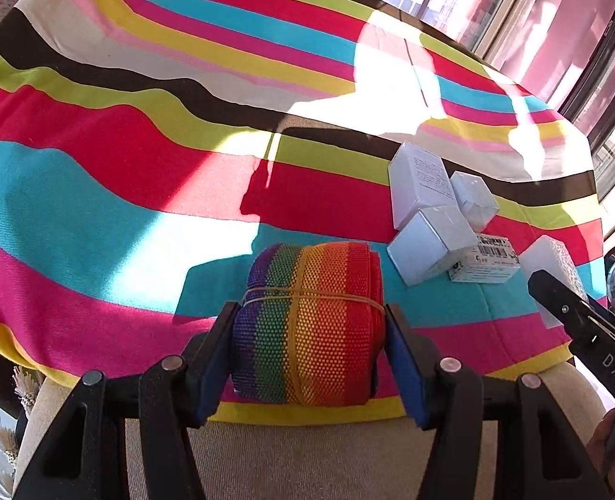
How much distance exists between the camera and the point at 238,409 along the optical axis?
0.384 ft

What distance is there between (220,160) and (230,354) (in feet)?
0.494

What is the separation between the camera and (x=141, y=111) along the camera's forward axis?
0.558ft

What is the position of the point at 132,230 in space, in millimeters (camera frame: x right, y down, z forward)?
(-100, -10, 145)

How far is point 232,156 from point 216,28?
0.248 m

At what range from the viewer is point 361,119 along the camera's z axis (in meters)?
0.322

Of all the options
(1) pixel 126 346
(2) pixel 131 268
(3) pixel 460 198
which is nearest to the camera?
(1) pixel 126 346

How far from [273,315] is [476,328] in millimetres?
165

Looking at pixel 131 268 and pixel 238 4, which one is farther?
pixel 238 4

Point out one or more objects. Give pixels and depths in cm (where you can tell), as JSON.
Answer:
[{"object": "rainbow-striped mesh roll", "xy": [308, 320]}, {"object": "barcode label", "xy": [486, 257], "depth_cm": 19.5}, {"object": "striped tablecloth", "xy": [72, 201], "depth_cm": 11.9}]

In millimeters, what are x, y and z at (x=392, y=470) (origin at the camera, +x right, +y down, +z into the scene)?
(43, 114, 114)

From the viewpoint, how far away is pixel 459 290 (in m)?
0.203

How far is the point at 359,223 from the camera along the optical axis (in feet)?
0.693

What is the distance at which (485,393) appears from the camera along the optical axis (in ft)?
0.222

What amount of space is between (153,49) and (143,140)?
6.87 inches

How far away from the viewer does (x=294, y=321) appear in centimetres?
10.1

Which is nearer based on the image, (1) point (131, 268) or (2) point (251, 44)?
(1) point (131, 268)

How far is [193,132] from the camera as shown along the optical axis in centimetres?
20.6
